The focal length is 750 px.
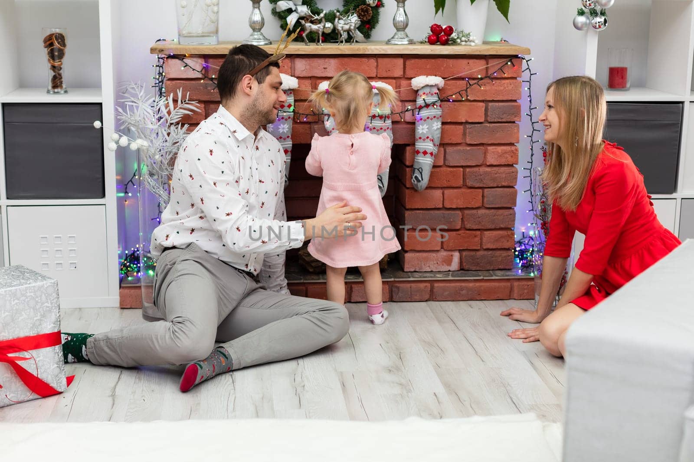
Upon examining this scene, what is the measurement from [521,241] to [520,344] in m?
0.96

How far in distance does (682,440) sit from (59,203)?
2456 mm

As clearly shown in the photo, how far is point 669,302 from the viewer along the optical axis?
1.31m

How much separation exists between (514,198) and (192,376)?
157 centimetres

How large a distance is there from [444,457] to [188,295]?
0.97 metres

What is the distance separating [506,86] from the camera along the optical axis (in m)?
2.98

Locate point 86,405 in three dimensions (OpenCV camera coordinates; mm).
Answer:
(-743, 499, 2127)

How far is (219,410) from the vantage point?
2.10m

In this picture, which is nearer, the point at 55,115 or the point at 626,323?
the point at 626,323

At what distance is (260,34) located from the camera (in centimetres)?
295

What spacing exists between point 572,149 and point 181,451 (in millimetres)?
1533

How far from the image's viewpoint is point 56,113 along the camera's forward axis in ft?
9.39

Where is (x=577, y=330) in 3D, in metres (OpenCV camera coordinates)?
(0.37, 0.16, 1.20)

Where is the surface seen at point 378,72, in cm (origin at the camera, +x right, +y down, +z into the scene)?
(12, -62, 292)

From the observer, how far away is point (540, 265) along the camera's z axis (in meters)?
3.12

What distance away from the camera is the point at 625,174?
93.0 inches

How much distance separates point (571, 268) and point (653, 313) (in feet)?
6.54

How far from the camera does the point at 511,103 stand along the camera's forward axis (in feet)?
9.84

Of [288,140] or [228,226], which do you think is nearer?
[228,226]

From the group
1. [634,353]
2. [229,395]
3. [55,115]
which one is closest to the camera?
[634,353]

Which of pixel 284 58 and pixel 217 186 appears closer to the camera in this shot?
pixel 217 186

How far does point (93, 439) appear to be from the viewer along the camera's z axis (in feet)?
6.18

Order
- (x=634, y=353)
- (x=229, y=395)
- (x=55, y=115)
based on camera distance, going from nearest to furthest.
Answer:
(x=634, y=353) < (x=229, y=395) < (x=55, y=115)
